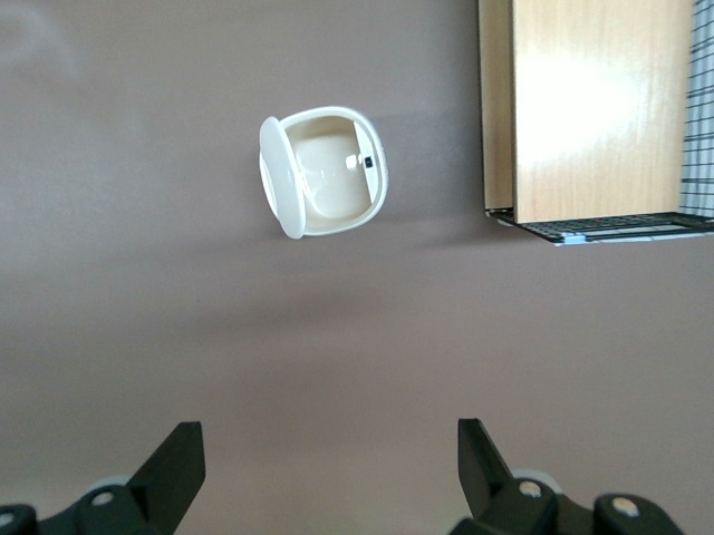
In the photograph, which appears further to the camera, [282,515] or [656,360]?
[282,515]

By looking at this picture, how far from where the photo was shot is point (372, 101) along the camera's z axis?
1.835 feet

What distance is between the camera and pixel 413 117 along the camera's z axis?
560 millimetres

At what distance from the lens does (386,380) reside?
646 mm

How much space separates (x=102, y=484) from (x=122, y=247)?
0.418 metres

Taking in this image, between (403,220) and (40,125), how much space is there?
523 millimetres

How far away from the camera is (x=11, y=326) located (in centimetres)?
66.8

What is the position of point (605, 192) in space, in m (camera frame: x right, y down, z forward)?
(0.234, -0.073, 0.410)

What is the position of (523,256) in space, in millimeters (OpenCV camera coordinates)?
(223, -16, 592)

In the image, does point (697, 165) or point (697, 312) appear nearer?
point (697, 165)

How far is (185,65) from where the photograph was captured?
565mm

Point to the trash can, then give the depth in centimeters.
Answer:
[325,173], 57.9 centimeters

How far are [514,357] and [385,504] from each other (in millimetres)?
321

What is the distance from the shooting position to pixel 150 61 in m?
0.567

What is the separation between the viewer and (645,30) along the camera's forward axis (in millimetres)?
378

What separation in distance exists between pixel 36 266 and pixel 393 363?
55.8 cm

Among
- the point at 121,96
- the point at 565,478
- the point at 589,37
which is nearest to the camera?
the point at 589,37

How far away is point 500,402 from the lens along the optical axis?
641 mm
